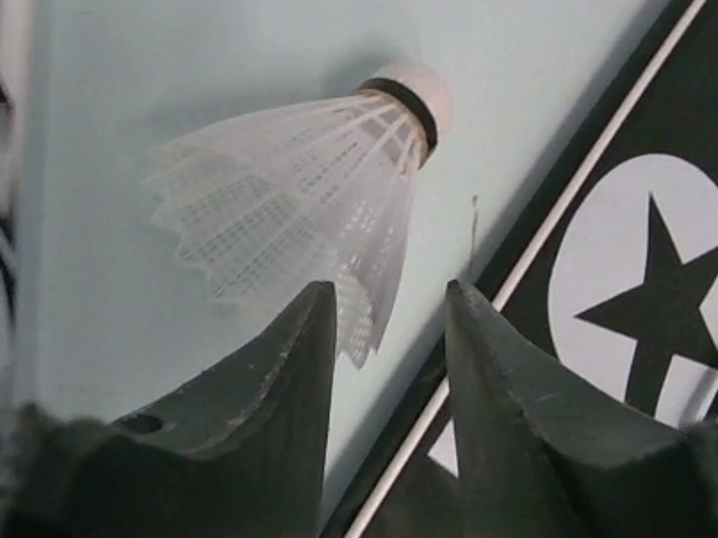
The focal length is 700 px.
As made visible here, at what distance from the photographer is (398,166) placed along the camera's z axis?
169 millimetres

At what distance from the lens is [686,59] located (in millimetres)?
230

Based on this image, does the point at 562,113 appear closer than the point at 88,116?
No

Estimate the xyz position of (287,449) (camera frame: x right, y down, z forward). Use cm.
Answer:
(-0.8, 2.1, 8.3)

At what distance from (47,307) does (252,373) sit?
0.278ft

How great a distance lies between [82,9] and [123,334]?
7.6 centimetres

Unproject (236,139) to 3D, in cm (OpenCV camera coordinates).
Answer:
(-2.8, -2.9, 15.7)

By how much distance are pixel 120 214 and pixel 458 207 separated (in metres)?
0.10

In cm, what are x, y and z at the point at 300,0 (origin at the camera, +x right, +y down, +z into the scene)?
(-1.6, -7.2, 18.4)

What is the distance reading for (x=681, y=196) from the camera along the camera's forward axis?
231mm

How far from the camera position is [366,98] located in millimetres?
172

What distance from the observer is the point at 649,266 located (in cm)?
22.7

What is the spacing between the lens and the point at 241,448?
0.07 m

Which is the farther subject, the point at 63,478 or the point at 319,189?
the point at 319,189

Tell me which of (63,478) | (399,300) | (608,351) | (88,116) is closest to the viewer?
(63,478)

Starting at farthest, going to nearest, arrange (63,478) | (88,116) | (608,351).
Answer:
1. (608,351)
2. (88,116)
3. (63,478)

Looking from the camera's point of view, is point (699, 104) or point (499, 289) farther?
point (699, 104)

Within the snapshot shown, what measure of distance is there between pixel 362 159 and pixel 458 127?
0.174 feet

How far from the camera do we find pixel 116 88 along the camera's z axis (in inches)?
6.50

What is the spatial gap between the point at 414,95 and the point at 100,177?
78mm

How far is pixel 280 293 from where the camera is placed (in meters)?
0.18

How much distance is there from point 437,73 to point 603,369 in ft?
0.35

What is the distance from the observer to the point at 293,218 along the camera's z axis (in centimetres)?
16.5
